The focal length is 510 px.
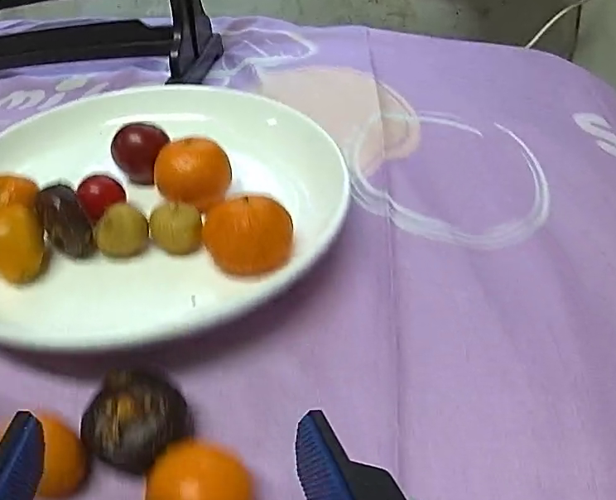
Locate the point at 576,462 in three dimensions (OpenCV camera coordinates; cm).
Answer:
(12.1, 8.4, 18.4)

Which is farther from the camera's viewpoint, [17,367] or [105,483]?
[17,367]

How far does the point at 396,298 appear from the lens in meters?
0.250

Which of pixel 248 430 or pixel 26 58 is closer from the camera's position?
pixel 248 430

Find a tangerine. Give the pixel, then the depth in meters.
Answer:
[198, 492], 0.147 meters

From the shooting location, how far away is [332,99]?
392 mm

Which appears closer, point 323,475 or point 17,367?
point 323,475

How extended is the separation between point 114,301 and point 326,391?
0.112 metres

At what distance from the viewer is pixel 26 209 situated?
23.6 cm

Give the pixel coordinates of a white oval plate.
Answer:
(135,319)

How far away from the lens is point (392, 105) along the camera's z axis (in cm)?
39.2

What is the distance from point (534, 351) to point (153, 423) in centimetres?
17.6

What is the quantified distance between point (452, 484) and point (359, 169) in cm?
20.4

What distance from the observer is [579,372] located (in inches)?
8.59

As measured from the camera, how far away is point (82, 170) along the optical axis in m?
0.323

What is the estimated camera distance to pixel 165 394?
182 millimetres

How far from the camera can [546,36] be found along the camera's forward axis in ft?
3.022

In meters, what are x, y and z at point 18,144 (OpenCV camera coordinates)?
(-0.204, -0.081, 0.321)

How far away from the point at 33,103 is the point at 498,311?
0.417 meters
